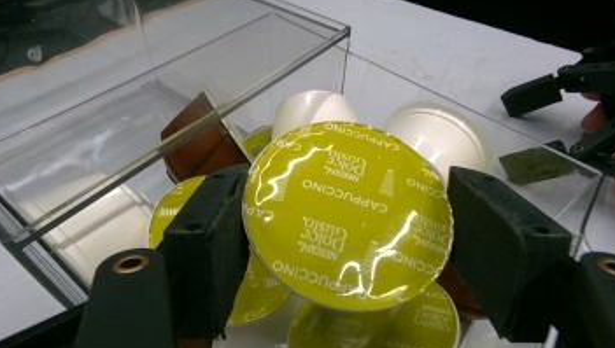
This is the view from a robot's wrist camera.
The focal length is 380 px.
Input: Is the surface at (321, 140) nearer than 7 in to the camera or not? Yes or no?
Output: Yes.
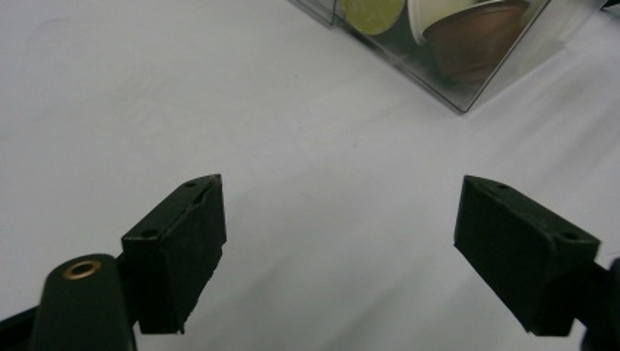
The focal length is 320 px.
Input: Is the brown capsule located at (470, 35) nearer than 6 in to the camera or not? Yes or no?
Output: No.
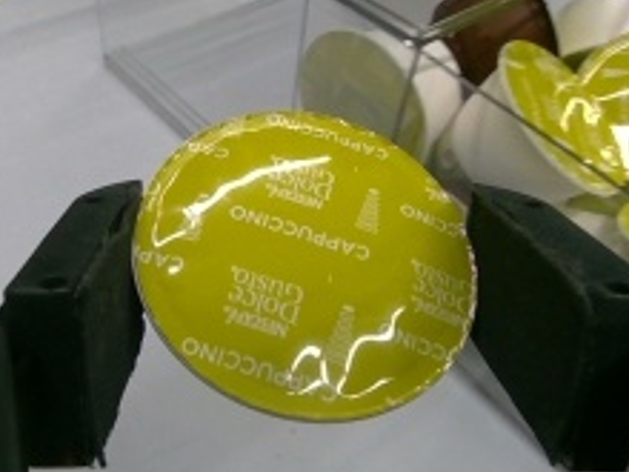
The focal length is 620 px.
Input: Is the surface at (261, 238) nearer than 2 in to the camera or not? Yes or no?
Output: No.
